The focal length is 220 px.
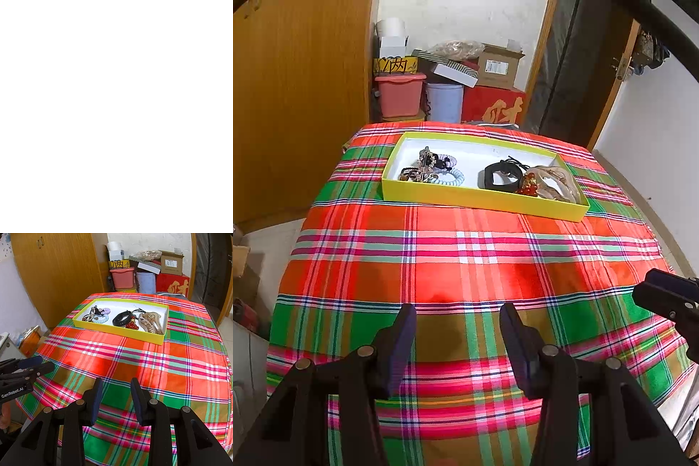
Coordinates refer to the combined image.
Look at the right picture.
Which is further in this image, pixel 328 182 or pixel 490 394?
pixel 328 182

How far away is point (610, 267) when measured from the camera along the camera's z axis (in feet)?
0.820

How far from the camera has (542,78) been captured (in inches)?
55.15

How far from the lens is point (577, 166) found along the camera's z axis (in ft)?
1.409

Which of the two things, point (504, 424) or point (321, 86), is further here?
point (321, 86)

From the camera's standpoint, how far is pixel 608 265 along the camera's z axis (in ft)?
0.828

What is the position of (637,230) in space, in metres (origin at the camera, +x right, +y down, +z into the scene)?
(0.324, -0.013, 0.323)

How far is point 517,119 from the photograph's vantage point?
1228 mm

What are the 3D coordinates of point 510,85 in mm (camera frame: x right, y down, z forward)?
(258, -850, 1047)

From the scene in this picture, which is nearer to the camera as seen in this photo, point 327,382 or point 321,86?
point 327,382

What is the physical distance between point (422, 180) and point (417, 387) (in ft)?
0.761

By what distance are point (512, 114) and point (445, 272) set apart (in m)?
1.282

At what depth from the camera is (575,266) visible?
24.1cm

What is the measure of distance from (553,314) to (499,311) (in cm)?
5.8

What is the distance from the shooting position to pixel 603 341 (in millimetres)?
179

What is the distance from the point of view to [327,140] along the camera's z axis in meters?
0.626

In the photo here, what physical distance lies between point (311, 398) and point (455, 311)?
0.149 m
